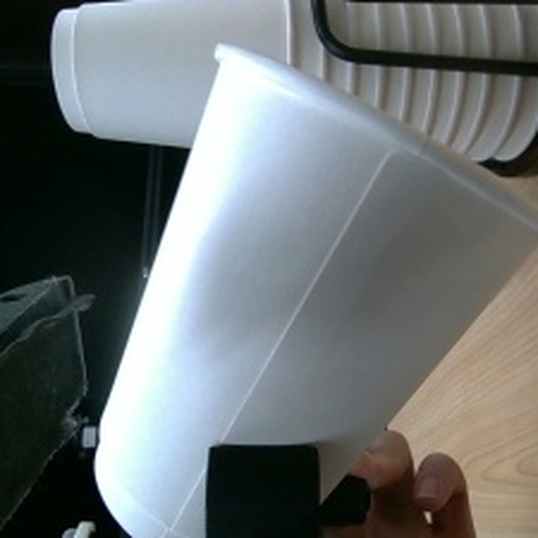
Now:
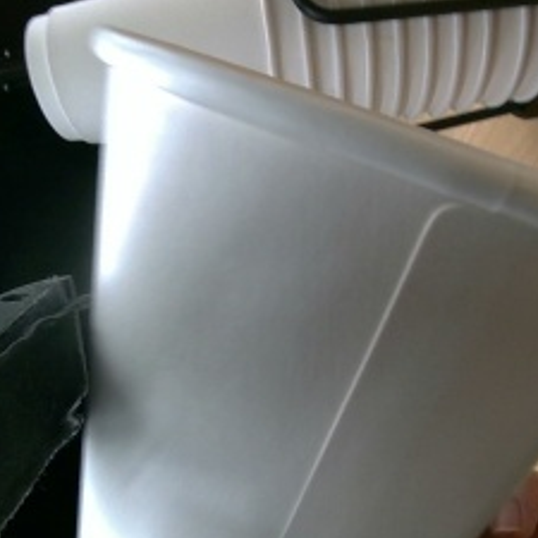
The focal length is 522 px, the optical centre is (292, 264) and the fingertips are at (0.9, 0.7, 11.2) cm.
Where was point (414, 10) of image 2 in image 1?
[424, 61]
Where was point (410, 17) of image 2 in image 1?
[418, 67]
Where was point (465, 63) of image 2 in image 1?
[461, 116]
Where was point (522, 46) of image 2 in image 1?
[512, 110]
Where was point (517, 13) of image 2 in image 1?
[511, 80]
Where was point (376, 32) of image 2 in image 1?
[387, 75]
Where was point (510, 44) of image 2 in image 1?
[502, 106]
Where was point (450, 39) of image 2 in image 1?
[451, 93]
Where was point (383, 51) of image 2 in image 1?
[391, 93]
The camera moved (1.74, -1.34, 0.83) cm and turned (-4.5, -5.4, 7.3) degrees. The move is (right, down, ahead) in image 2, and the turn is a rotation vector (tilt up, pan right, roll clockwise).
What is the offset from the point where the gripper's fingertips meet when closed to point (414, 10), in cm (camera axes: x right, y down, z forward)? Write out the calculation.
In image 1: (424, 61)
Lens distortion: small
Corrected for the turn = (424, 61) rotated by (4.5, 5.4, -7.3) degrees = (452, -14)
Disparity in x = 452 - 414 = 38 px
Pixels from centre = 452 - 292 = 160 px
Depth = (focal length · move right - pixels from centre · move ahead) / disparity = (522 · 1.74 - 160 · 0.83) / 38 = (908.28 - 132.8) / 38 = 775.48 / 38 = 20.4 cm
Right of the camera = (x - centre x) · depth / focal length = (414 - 292) · 20.4 / 522 = 4.8 cm
Down from the camera = (y - centre y) · depth / focal length = (10 - 264) · 20.4 / 522 = -9.9 cm
From the fingertips = (right, down, depth) - fingertips = (4.8, -9.9, 20.4) - (0.9, 0.7, 11.2) = (3.9, -10.6, 9.2) cm
Between the fingers? no
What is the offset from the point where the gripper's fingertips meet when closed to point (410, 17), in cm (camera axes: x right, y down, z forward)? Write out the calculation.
In image 1: (418, 67)
Lens distortion: small
Corrected for the turn = (418, 67) rotated by (4.5, 5.4, -7.3) degrees = (446, -6)
Disparity in x = 446 - 410 = 36 px
Pixels from centre = 446 - 292 = 154 px
Depth = (focal length · move right - pixels from centre · move ahead) / disparity = (522 · 1.74 - 154 · 0.83) / 36 = (908.28 - 127.82) / 36 = 780.46 / 36 = 21.7 cm
Right of the camera = (x - centre x) · depth / focal length = (410 - 292) · 21.7 / 522 = 4.9 cm
Down from the camera = (y - centre y) · depth / focal length = (17 - 264) · 21.7 / 522 = -10.3 cm
From the fingertips = (right, down, depth) - fingertips = (4.9, -10.3, 21.7) - (0.9, 0.7, 11.2) = (4.0, -11.0, 10.5) cm
Between the fingers? no
